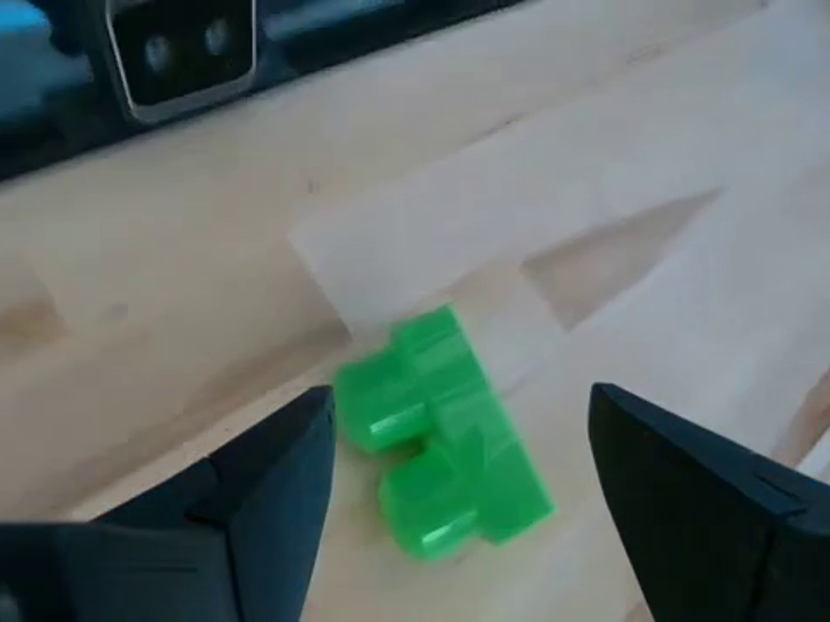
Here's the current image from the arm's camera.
The straight-line distance between the gripper tips and the green block is five centimetres.
